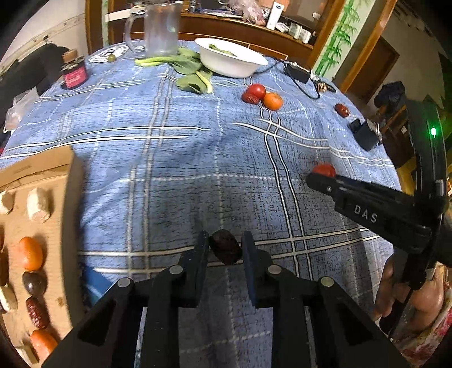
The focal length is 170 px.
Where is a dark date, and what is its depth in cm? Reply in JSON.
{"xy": [225, 250], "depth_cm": 11.8}
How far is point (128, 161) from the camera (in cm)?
16.2
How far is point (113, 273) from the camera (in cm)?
11.0
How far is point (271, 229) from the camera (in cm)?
16.1
